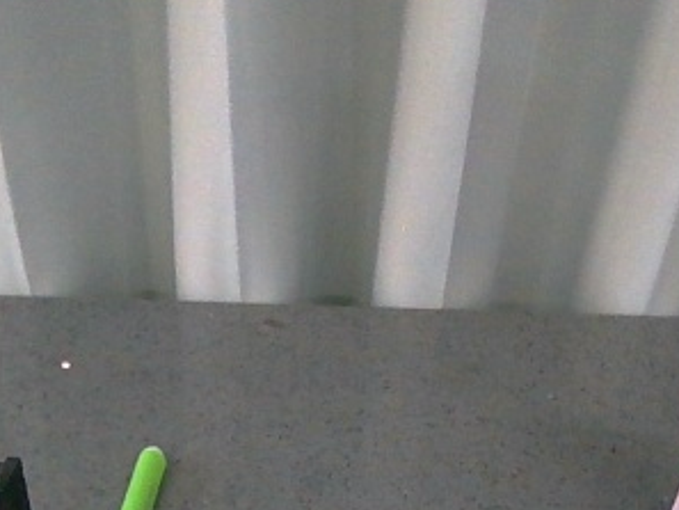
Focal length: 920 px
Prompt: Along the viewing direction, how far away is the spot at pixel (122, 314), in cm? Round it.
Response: Looks like 64 centimetres.

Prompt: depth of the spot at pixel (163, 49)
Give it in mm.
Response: Around 593 millimetres.

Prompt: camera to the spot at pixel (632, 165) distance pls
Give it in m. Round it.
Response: It's roughly 0.64 metres from the lens.

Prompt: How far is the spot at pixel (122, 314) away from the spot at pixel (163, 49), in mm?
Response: approx 186 millimetres

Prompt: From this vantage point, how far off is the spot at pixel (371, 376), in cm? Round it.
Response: 59 centimetres or so.

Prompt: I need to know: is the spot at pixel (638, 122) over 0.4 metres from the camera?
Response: Yes.

